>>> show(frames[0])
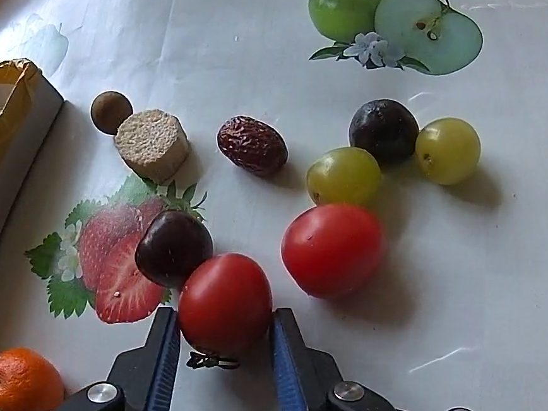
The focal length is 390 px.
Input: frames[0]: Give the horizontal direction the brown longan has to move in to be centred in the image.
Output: Right
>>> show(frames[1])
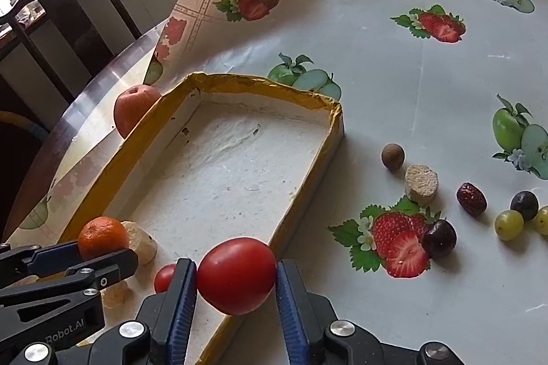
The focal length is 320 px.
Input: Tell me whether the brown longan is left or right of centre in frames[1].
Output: Right
